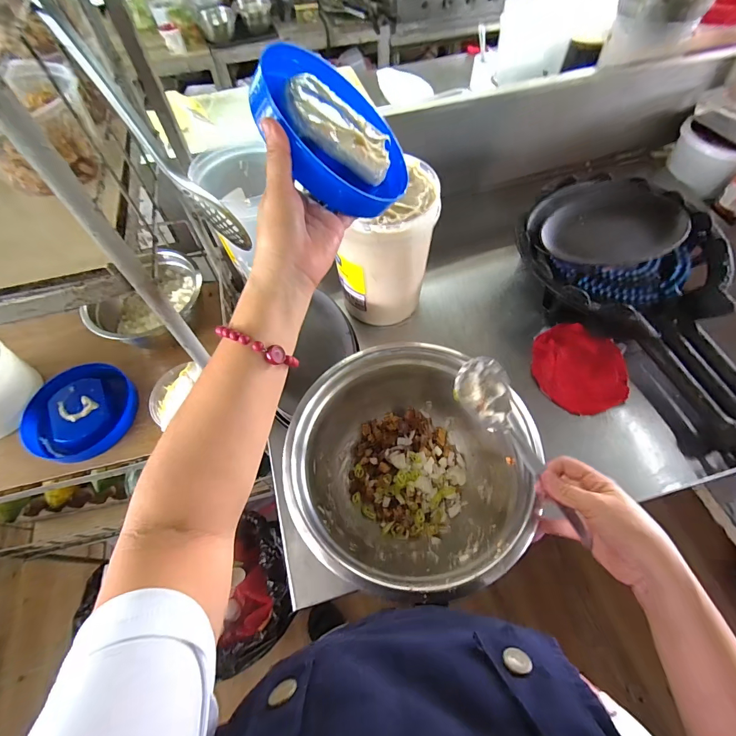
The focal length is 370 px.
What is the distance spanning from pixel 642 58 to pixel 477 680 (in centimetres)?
117.2

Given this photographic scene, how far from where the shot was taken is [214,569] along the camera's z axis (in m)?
0.26

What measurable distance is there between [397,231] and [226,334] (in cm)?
28.6

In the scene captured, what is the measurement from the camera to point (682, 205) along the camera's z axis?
0.64 m

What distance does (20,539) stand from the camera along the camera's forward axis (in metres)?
0.83

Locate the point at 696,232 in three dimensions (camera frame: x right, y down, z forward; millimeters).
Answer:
(550, -227, 619)

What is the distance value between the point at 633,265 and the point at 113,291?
731mm

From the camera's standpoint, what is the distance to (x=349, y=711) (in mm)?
182

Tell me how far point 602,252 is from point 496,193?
0.36 meters

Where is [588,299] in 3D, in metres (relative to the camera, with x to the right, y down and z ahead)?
(0.343, -0.107, 0.574)

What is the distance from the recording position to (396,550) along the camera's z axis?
472mm

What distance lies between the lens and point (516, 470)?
1.460ft

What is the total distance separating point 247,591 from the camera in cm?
91.7

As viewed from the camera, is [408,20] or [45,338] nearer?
[45,338]

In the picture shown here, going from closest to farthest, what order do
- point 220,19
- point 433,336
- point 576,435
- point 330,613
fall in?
point 576,435 < point 433,336 < point 330,613 < point 220,19

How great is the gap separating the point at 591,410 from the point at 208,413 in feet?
1.83

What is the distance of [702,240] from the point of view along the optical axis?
0.62 meters

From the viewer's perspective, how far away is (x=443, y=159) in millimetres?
1023

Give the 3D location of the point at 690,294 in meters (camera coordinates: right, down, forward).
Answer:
(0.532, -0.121, 0.611)

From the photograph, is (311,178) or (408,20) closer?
(311,178)

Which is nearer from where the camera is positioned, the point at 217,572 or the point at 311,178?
the point at 217,572

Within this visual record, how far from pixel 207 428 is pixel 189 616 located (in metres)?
0.11

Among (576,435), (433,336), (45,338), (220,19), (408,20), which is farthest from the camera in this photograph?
(408,20)
